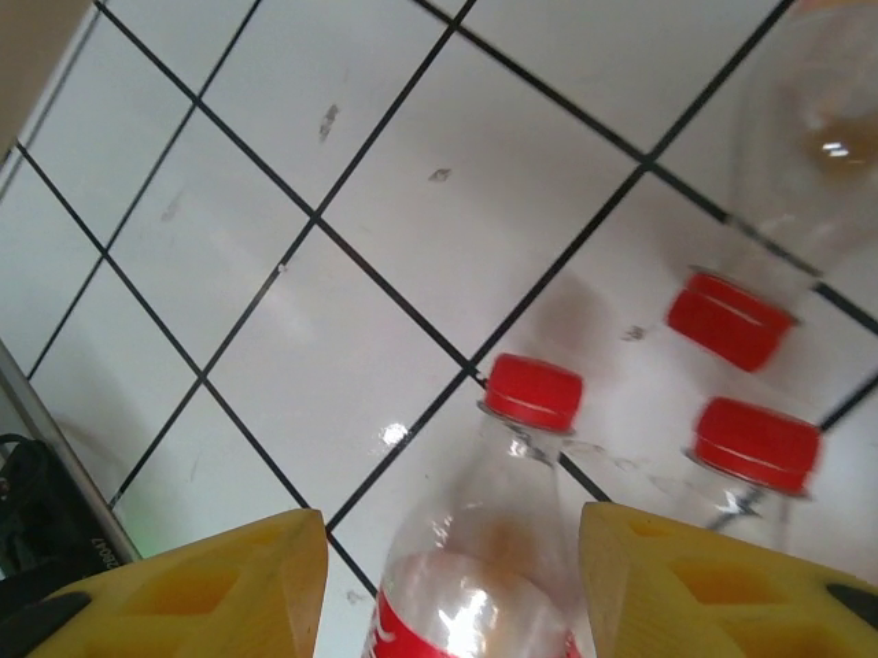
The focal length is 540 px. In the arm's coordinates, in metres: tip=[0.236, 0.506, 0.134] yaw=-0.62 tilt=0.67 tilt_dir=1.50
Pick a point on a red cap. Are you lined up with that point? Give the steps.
Red cap: pixel (538, 394)
Going straight down, the gripper lands at: (568, 453)
Offset right in the image ~ 0.000 m
Offset up in the image ~ 0.023 m
Image right, in the arm's axes = (cos(yaw), sin(yaw)) = (cos(-0.62), sin(-0.62)) = (0.814, -0.581)
Image up, in the arm's axes = (-sin(yaw), cos(yaw)) = (0.581, 0.814)
Move = offset right * image right + offset up * image up = 0.000 * (0.814, -0.581) + 0.023 * (0.581, 0.814) = (0.013, 0.019) m
Target = tip + move = (0.236, 0.506) + (0.013, 0.019) = (0.249, 0.525) m
Distance to move = sqrt(0.013**2 + 0.019**2) = 0.023 m
Lined up (within 0.02 m)? 0.023 >= 0.02, so no
